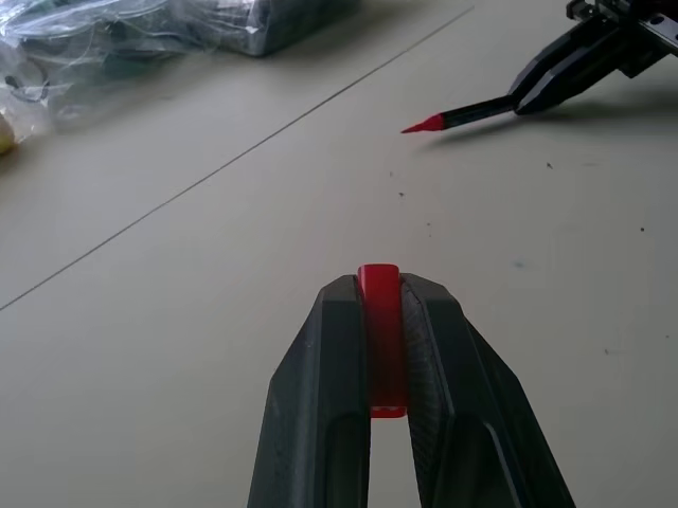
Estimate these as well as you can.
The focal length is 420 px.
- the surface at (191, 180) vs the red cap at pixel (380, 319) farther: surface at (191, 180)
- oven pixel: no oven visible
